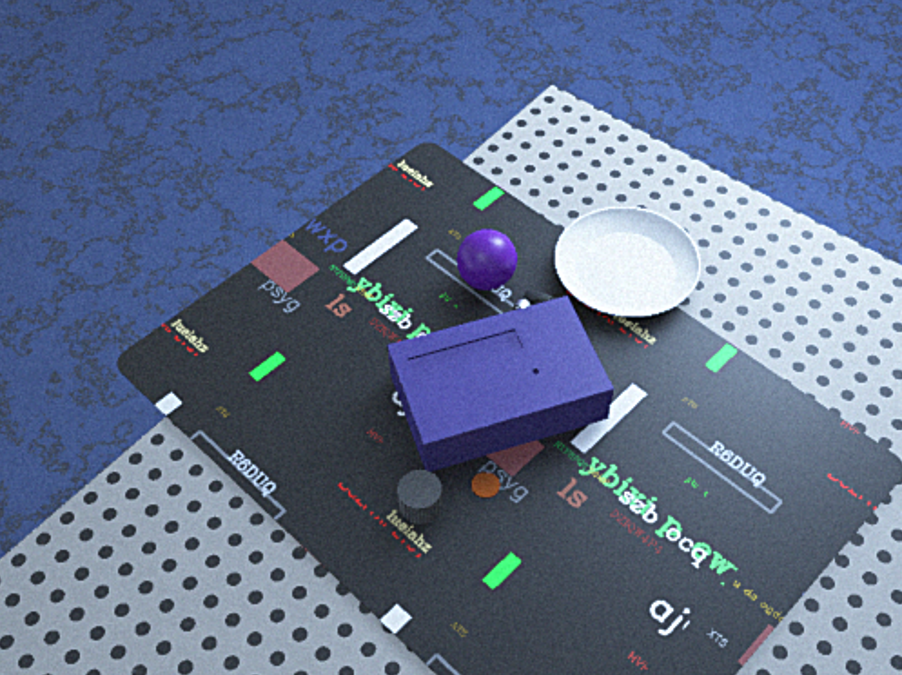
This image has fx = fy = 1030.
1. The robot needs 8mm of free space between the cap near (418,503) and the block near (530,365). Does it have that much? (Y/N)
Y
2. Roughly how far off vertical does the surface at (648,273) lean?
90°
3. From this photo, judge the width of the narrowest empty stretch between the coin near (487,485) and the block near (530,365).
16mm
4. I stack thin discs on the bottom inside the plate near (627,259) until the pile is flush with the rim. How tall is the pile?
14mm
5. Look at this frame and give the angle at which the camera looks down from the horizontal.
52°
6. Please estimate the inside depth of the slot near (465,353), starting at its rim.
3mm
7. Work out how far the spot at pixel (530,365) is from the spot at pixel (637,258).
199mm
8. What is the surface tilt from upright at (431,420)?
90°
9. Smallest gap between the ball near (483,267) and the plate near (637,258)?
38mm
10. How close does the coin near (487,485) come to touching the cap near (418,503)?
27mm
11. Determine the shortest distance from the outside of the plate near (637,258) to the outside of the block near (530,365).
25mm
